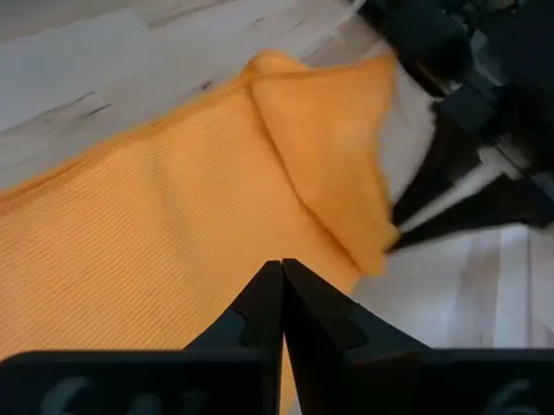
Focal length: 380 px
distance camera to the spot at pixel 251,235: 20.7 centimeters.
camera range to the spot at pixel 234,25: 30.2 centimeters.
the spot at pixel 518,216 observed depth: 17.6 centimeters.
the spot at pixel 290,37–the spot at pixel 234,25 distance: 6.2 centimeters.
